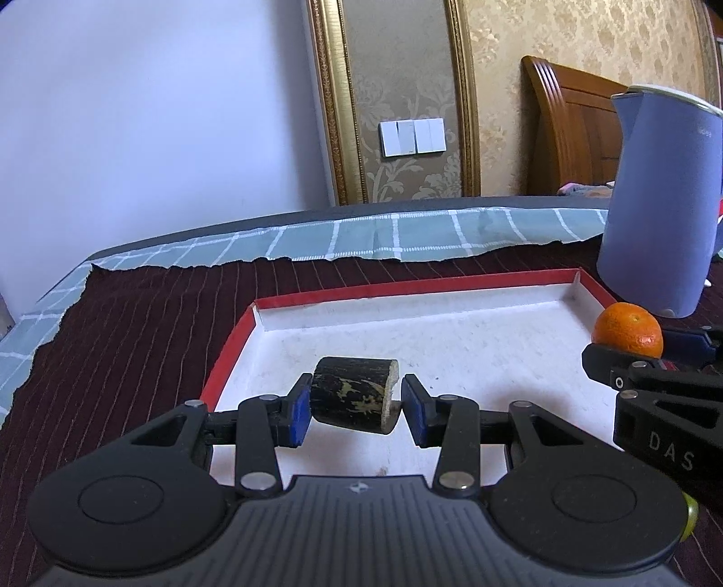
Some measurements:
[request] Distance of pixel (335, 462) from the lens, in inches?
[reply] 7.4 in.
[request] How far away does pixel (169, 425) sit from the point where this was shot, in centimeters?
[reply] 8.2 cm.
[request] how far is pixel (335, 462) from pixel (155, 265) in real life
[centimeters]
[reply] 48.2 cm.
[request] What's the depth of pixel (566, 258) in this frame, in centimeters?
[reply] 35.4 cm.
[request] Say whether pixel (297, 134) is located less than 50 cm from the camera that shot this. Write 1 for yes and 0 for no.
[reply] 0
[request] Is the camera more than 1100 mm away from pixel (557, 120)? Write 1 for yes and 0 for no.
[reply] 0
